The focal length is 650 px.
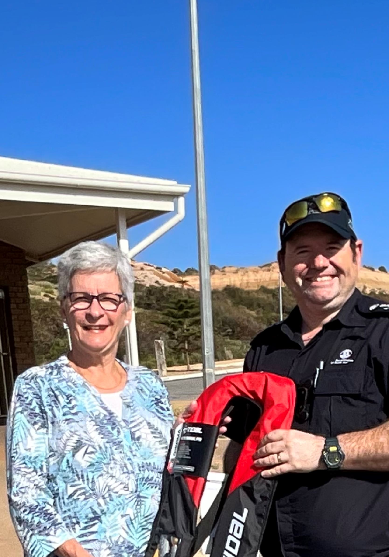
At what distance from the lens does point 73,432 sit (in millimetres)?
2082

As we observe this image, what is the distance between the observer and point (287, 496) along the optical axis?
2.11 meters

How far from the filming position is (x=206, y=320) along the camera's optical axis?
9055mm

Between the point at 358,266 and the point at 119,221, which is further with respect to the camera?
the point at 119,221

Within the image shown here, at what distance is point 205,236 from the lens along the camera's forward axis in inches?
365

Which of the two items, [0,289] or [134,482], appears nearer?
[134,482]

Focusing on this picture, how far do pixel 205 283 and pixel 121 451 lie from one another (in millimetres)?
7127

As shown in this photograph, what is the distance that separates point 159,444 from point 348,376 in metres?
0.70

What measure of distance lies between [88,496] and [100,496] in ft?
0.12

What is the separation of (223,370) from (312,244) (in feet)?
72.3

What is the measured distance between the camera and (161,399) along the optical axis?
2.38m

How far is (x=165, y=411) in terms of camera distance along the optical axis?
7.73 feet

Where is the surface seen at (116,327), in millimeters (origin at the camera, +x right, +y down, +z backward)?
(-278, 173, -2291)

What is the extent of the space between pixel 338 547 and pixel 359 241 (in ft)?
3.44

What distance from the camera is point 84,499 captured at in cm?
205

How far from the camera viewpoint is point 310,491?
2.06 m

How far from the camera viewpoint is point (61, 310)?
229cm

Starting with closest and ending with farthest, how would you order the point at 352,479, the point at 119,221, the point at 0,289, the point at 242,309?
the point at 352,479 < the point at 119,221 < the point at 0,289 < the point at 242,309

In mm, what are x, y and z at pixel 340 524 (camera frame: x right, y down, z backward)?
(452, 762, -2002)

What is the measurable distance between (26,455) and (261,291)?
215 feet

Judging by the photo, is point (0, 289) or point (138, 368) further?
point (0, 289)

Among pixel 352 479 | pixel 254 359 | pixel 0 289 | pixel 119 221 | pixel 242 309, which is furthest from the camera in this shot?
pixel 242 309

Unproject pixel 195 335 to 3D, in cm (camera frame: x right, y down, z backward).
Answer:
(5, 332, -3728)
